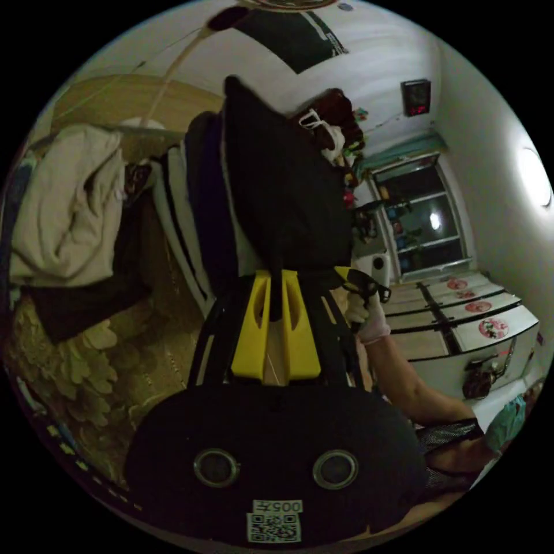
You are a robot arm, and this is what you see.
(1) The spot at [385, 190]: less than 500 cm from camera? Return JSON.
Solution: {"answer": true}
